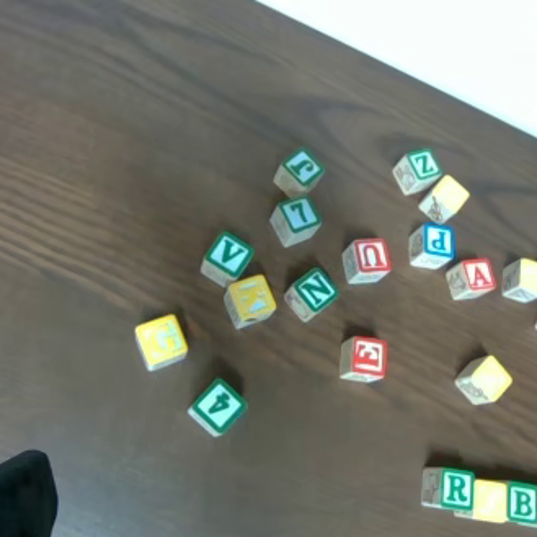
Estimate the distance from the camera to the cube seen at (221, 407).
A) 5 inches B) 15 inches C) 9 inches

B)

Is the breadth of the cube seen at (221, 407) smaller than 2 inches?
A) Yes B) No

A)

